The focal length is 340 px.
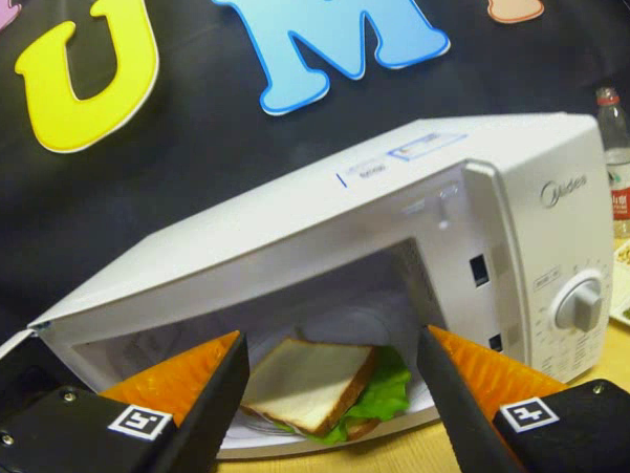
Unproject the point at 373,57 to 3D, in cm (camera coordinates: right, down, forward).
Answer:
(9.1, -31.4, 44.9)

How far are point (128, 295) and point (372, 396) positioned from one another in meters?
0.198

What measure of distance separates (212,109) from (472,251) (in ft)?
1.423

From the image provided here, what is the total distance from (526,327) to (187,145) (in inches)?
19.26

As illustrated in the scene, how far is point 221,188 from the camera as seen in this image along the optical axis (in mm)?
486

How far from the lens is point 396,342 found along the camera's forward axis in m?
0.331

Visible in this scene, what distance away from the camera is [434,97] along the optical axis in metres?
0.467

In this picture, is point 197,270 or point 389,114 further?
point 389,114

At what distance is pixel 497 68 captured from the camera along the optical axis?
454mm

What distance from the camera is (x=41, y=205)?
0.465 meters

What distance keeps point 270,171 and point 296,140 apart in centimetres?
6.5

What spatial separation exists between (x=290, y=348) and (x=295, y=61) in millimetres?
443

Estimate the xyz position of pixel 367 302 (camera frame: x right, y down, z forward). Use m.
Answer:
(0.067, 0.098, 0.425)

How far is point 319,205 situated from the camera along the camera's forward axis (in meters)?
0.196

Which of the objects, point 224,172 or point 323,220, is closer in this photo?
point 323,220

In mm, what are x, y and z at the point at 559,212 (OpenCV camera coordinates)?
(125, -10, 139)

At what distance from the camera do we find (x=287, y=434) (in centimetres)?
25.3

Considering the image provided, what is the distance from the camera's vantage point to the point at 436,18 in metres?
0.432

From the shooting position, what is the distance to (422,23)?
1.423 ft

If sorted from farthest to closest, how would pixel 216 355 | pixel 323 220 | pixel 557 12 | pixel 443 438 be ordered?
pixel 557 12
pixel 443 438
pixel 323 220
pixel 216 355

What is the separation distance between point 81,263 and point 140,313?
448 millimetres

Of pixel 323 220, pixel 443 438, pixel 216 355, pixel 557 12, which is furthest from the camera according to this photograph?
pixel 557 12
